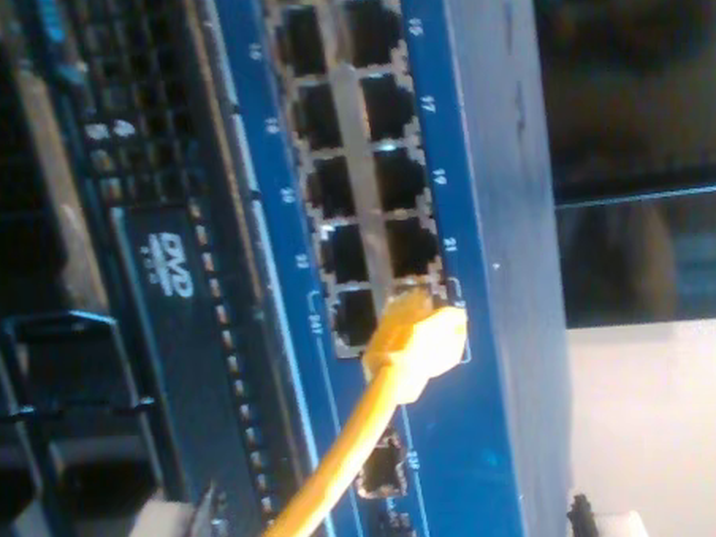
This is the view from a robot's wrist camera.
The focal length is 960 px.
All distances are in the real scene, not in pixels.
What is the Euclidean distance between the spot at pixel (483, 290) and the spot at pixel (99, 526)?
10.2 cm

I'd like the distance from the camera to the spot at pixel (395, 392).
16.7 cm

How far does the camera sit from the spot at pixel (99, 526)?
21.8 cm

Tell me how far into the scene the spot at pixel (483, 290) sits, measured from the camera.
19.3 cm

